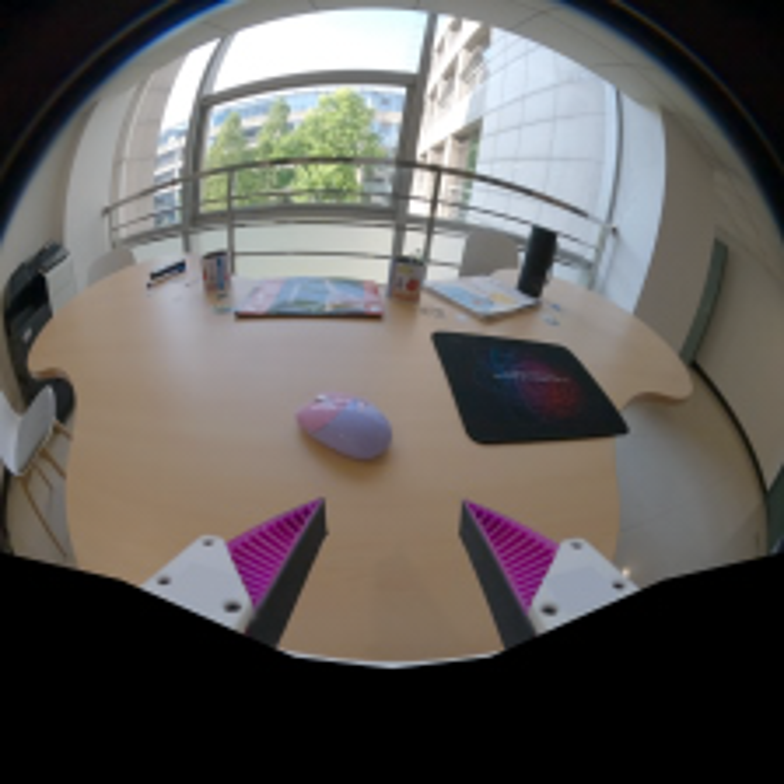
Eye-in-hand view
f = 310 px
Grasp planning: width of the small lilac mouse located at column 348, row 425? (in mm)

I'd estimate 55 millimetres.

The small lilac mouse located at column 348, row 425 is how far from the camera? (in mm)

The camera is 286 millimetres from the small lilac mouse located at column 348, row 425.

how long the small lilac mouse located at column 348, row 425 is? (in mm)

Estimated 87 millimetres.

